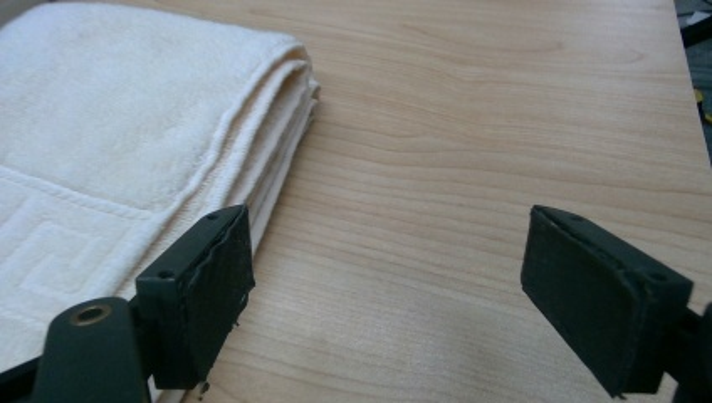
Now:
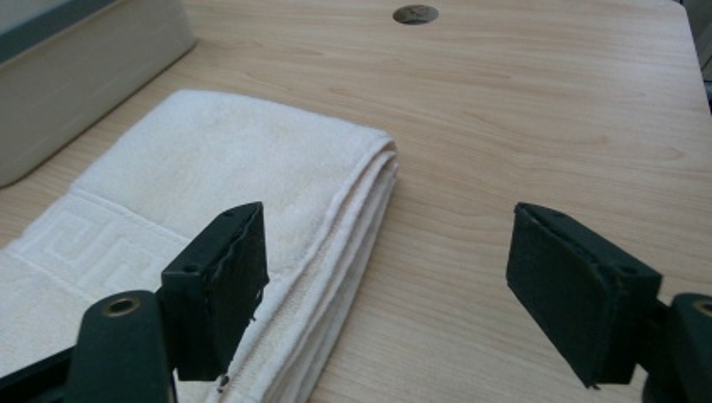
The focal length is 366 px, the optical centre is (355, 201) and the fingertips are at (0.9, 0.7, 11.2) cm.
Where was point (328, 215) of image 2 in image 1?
[216, 137]
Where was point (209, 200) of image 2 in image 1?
[65, 129]
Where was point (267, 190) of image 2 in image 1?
[142, 113]
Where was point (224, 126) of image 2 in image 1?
[90, 41]
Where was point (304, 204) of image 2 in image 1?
[188, 126]
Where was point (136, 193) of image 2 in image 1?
out of view
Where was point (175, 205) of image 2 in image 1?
[23, 138]
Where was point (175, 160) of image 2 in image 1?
[21, 83]
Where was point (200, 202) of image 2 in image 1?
[55, 132]
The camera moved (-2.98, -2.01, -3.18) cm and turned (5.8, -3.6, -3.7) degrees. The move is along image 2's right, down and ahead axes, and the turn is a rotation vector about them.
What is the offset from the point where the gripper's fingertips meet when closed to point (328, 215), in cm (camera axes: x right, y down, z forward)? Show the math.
Same point in image 1: (216, 137)
Lens distortion: small
Without the rotation = (216, 137) rotated by (-5.8, 3.6, 3.7) degrees = (246, 168)
Shift in x = 246 - 328 = -82 px
Pixels from centre = 246 - 355 = -109 px
Depth = (focal length × move right - pixels from centre × move ahead) / shift = (366 × (-2.98) - (-109) × (-3.18)) / (-82) = (-1090.68 - 346.62) / (-82) = -1437.3 / (-82) = 17.5 cm
Right of the camera = (x - centre x) × depth / focal length = (328 - 355) × 17.5 / 366 = -1.3 cm
Down from the camera = (y - centre y) × depth / focal length = (215 - 201) × 17.5 / 366 = 0.7 cm
From the fingertips = (right, down, depth) - fingertips = (-1.3, 0.7, 17.5) - (0.9, 0.7, 11.2) = (-2.2, 0.0, 6.3) cm
Would the fingertips close on that exact spot? no
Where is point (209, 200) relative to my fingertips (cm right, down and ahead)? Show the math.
Same point in image 1: (65, 129)
Lens distortion: small
Without the rotation = (65, 129) rotated by (-5.8, 3.6, 3.7) degrees = (109, 153)
Shift in x = 109 - 209 = -100 px
Pixels from centre = 109 - 355 = -246 px
Depth = (focal length × move right - pixels from centre × move ahead) / shift = (366 × (-2.98) - (-246) × (-3.18)) / (-100) = (-1090.68 - 782.28) / (-100) = -1872.96 / (-100) = 18.7 cm
Right of the camera = (x - centre x) × depth / focal length = (209 - 355) × 18.7 / 366 = -7.5 cm
Down from the camera = (y - centre y) × depth / focal length = (200 - 201) × 18.7 / 366 = -0.1 cm
From the fingertips = (right, down, depth) - fingertips = (-7.5, -0.1, 18.7) - (0.9, 0.7, 11.2) = (-8.4, -0.8, 7.5) cm
Would the fingertips close on that exact spot? no
